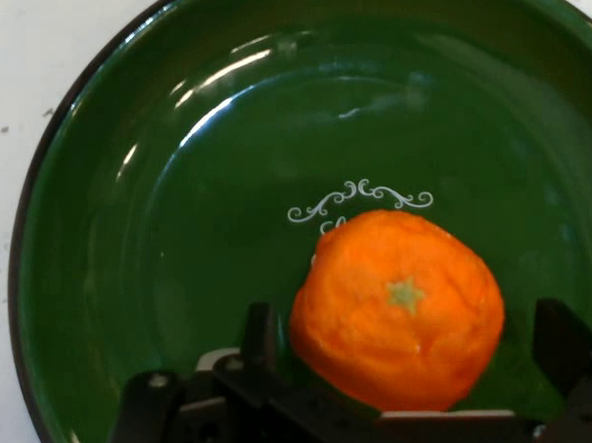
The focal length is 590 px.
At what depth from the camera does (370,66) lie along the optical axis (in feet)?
0.751

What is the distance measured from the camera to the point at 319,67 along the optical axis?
229mm

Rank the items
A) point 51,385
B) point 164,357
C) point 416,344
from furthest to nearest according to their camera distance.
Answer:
point 164,357 > point 51,385 > point 416,344

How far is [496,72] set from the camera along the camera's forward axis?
0.224 meters

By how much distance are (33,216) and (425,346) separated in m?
0.130

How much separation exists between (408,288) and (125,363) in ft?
0.338

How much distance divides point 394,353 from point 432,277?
2.4cm

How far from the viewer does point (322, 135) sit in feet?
0.741

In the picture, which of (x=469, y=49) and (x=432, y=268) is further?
(x=469, y=49)

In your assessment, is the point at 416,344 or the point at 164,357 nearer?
the point at 416,344

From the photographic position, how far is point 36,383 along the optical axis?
0.605 feet

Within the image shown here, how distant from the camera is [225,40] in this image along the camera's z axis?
0.223 metres

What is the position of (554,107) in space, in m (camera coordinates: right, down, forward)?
(0.095, -0.042, 0.219)

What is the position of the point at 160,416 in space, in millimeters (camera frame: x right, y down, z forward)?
(-25, 36, 110)

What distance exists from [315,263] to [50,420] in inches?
3.70

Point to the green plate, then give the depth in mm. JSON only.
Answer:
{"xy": [106, 225], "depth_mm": 214}

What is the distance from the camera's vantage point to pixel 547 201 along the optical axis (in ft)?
0.711

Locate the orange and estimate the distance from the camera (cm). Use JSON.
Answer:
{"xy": [398, 309], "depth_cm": 16.6}

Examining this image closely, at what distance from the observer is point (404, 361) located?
16.4cm
